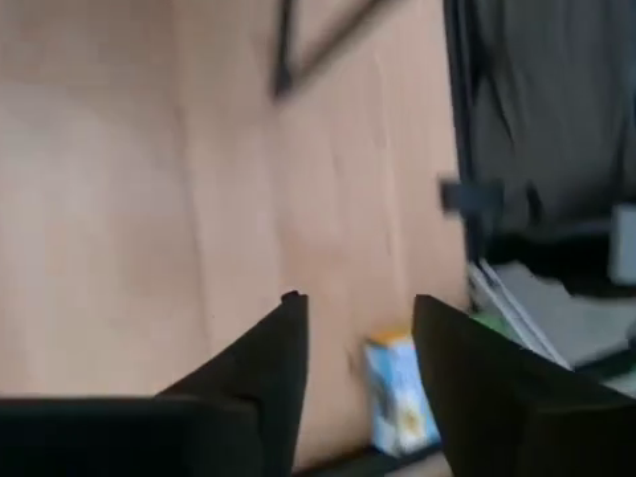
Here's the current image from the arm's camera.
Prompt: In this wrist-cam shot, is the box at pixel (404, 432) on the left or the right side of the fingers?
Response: Right.

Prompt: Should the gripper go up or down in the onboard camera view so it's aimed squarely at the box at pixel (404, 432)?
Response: Down.

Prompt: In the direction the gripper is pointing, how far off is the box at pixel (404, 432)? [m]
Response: 0.13 m.

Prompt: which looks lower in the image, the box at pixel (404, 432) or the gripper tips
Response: The box at pixel (404, 432).

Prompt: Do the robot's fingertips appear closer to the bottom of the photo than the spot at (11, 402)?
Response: No.

